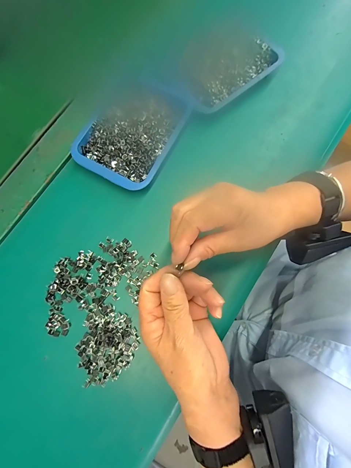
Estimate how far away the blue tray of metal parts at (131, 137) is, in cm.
33.1
